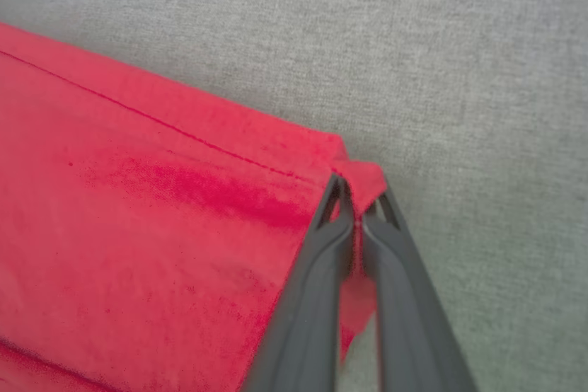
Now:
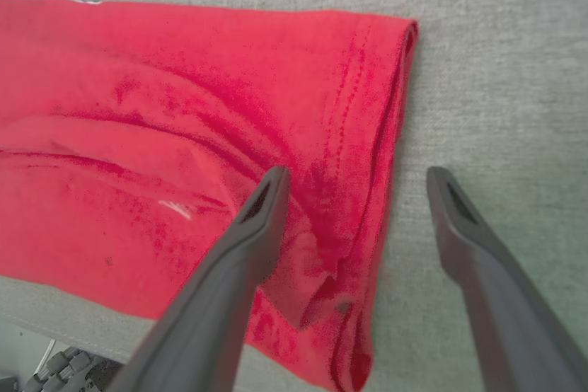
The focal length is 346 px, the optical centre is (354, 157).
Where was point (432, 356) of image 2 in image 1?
out of view
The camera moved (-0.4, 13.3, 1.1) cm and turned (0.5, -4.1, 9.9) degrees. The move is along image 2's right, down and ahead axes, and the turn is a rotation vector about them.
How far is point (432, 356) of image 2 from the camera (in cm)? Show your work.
In image 1: out of view, so can't triangulate
Depth by eye ≈ 11.2 cm
